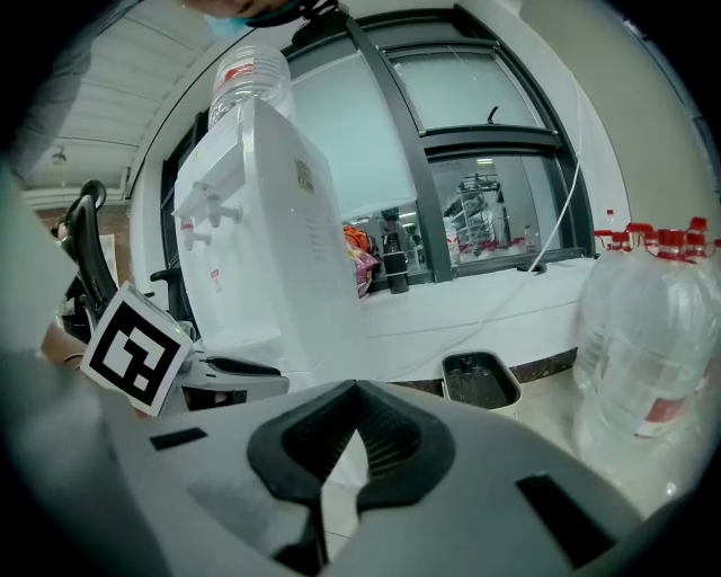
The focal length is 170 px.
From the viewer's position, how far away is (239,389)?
0.118m

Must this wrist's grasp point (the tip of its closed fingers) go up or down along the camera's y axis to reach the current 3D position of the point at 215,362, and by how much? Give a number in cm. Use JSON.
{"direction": "down", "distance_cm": 2.3}

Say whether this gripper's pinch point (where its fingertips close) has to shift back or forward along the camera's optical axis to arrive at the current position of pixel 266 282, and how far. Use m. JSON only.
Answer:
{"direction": "forward", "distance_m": 0.091}

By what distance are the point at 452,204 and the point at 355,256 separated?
61.4cm

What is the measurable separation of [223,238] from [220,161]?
12.8cm

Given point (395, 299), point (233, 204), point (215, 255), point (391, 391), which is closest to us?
point (391, 391)

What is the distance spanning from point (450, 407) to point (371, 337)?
1.626ft

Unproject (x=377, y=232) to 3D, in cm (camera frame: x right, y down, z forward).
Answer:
(9.9, -30.4, 83.4)

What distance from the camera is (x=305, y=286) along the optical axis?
0.242 meters

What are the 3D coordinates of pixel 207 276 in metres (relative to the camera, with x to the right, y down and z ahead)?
(-0.307, -0.033, 0.281)

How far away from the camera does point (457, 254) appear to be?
0.680m

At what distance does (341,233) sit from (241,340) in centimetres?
34.8

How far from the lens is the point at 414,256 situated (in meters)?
0.812

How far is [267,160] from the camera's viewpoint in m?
0.184

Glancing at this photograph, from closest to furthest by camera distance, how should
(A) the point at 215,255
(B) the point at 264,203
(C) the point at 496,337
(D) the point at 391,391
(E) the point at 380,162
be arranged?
(D) the point at 391,391 < (B) the point at 264,203 < (A) the point at 215,255 < (C) the point at 496,337 < (E) the point at 380,162

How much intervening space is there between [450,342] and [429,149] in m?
0.807

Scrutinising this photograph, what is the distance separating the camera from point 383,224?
81.8 centimetres

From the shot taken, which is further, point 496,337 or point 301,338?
point 496,337

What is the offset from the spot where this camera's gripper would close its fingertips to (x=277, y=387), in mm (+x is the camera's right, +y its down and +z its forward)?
(-78, 47, 50)

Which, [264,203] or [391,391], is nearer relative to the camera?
[391,391]

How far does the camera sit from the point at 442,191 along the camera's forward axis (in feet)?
2.423

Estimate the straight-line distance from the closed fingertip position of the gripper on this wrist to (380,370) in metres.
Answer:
0.513

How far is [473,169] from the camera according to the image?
0.683m

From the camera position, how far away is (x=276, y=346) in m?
0.212

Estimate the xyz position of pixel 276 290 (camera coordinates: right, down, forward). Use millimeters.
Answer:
(-100, -3, 196)

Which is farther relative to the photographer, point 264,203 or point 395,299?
point 395,299

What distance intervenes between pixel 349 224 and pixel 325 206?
518 mm
